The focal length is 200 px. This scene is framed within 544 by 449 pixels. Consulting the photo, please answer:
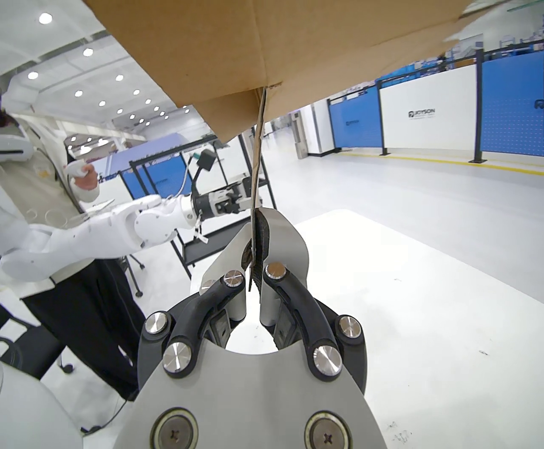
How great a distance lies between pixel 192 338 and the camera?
63mm

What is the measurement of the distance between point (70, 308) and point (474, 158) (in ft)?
12.01

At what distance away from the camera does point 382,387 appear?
0.835 ft

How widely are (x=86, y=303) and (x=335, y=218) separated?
864 millimetres

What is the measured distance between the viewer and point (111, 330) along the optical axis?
2.389 feet

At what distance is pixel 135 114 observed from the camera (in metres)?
4.55

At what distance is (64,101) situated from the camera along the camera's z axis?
3.95m

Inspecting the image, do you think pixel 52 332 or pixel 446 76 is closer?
pixel 52 332

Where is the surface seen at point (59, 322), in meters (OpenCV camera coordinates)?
(-0.605, 0.319, 0.587)

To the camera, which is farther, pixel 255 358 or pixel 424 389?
pixel 424 389

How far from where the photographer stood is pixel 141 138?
4.73m

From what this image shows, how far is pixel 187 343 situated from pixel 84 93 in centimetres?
605.5

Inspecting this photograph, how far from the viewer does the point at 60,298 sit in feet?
1.90

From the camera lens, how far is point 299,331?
2.61 inches

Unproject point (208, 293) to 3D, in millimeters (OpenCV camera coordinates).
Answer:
(-20, 30, 80)

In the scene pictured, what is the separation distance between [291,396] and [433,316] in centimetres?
40.2

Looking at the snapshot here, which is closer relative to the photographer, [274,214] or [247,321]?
[274,214]

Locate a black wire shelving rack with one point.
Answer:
(203, 248)
